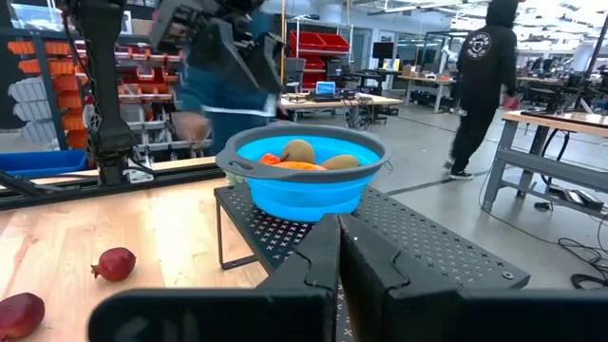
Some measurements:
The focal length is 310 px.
[request] Which lies at a shorter distance from the camera: the spot at pixel column 401, row 150 or the spot at pixel column 360, row 64?
A) the spot at pixel column 401, row 150
B) the spot at pixel column 360, row 64
[reply] A
[request] Find the real distance, not the image one, between the spot at pixel column 9, row 264 and the spot at pixel column 360, row 64.
A) 318 cm
B) 570 cm
[reply] B
[request] Please report the distance between the lens and the spot at pixel column 157, row 201.
A) 391 cm
B) 68 cm
C) 122 cm
D) 218 cm
[reply] B
[request] Which has the lower depth value, the spot at pixel column 583, row 54 or the spot at pixel column 286, row 266?
A) the spot at pixel column 286, row 266
B) the spot at pixel column 583, row 54
[reply] A
[request] How far away from the viewer does the spot at pixel column 408, row 229 sit?
A) 20 cm
B) 36 cm
C) 11 cm
D) 6 cm
[reply] B
[request] distance the spot at pixel column 583, row 54 and the spot at pixel column 401, row 150
A) 631 cm
B) 100 cm
C) 341 cm
D) 185 cm
[reply] C
